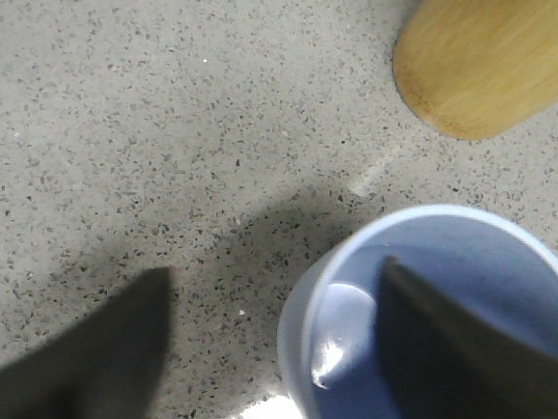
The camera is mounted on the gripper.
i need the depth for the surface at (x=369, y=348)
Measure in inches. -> About 7.7 in.
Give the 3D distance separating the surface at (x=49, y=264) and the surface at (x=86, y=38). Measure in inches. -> About 4.3 in.
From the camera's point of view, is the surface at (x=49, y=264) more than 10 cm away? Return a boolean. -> True
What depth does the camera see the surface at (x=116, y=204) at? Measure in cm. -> About 21.3 cm.
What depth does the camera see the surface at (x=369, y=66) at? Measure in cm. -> About 25.2 cm.
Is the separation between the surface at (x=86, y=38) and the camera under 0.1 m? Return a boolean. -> False
